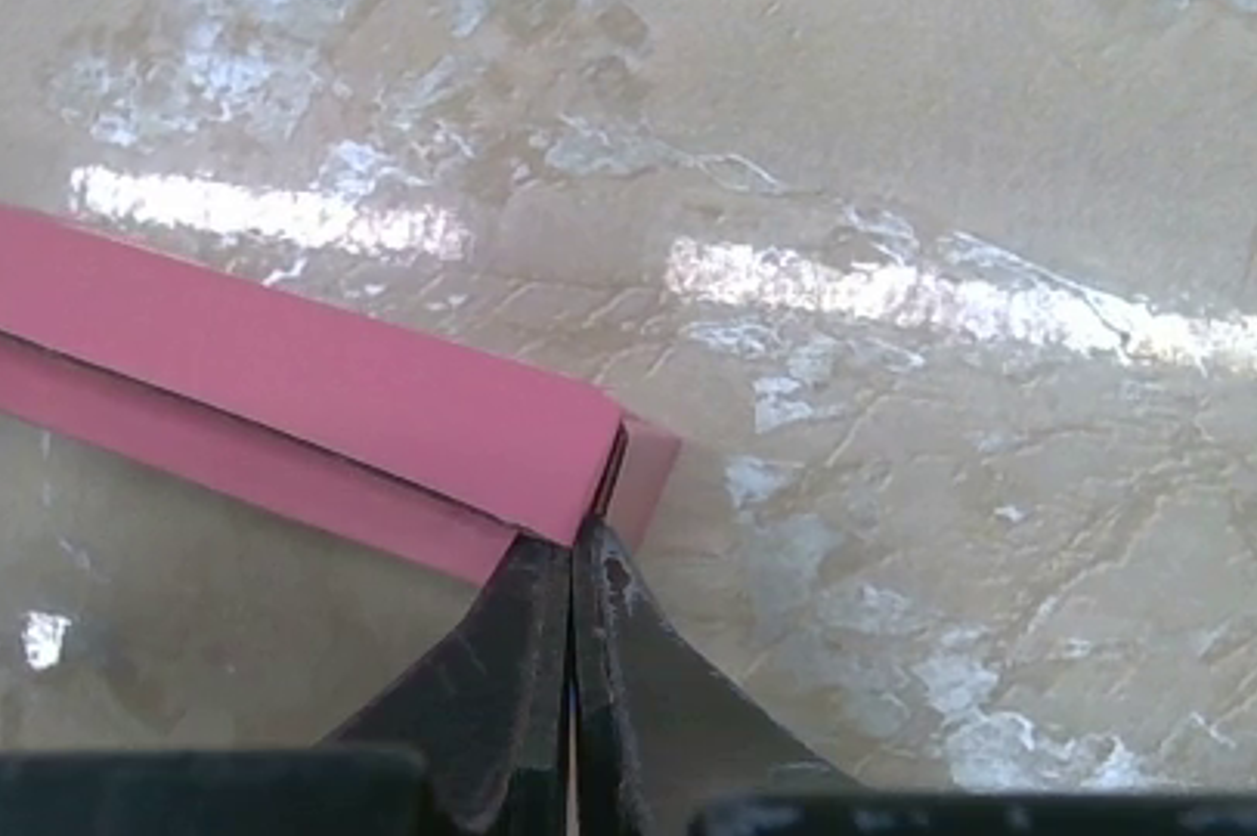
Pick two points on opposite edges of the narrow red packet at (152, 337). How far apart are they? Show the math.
Actual size ≈ 2.7 cm
Edge pixels: (118, 451), (177, 259)
Size in pixels = sqrt((177 - 118)^2 + (451 - 259)^2) = 201 px
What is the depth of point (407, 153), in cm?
23.9
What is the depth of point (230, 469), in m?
0.158
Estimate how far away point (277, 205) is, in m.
0.243
